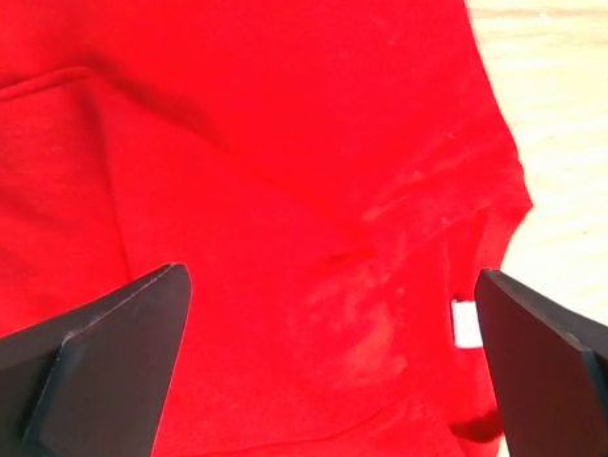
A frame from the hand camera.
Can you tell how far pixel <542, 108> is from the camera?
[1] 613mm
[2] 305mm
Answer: [2] 305mm
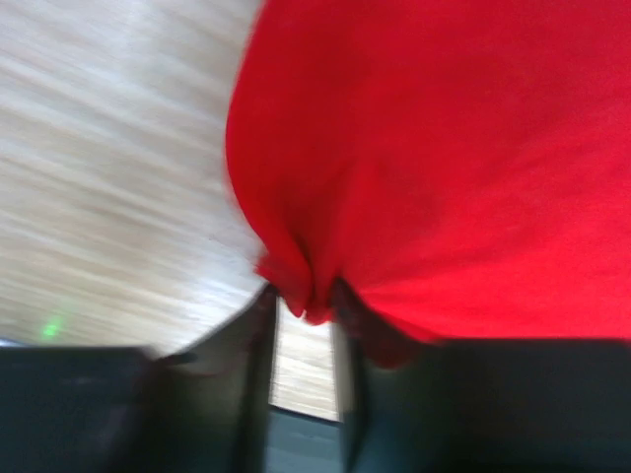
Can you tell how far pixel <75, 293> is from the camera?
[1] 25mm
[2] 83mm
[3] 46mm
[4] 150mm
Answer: [4] 150mm
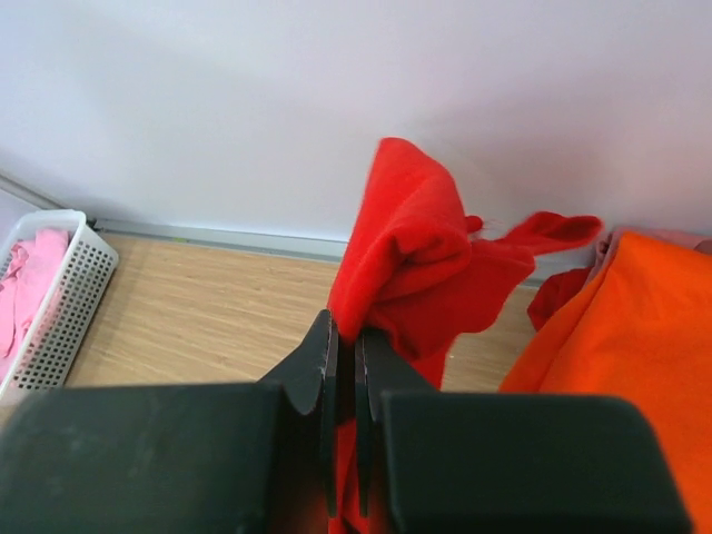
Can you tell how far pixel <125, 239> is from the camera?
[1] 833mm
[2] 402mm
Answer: [1] 833mm
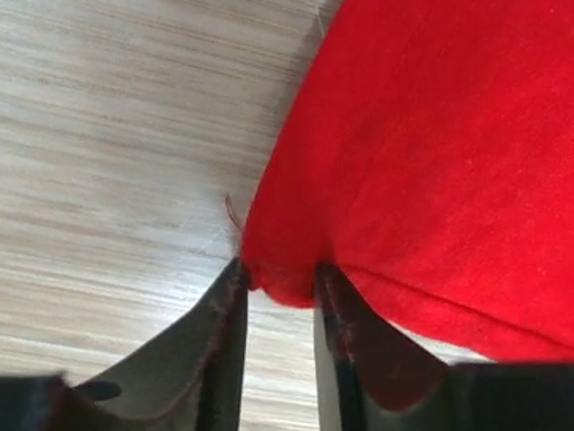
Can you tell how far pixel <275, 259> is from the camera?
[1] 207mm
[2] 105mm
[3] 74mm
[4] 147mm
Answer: [4] 147mm
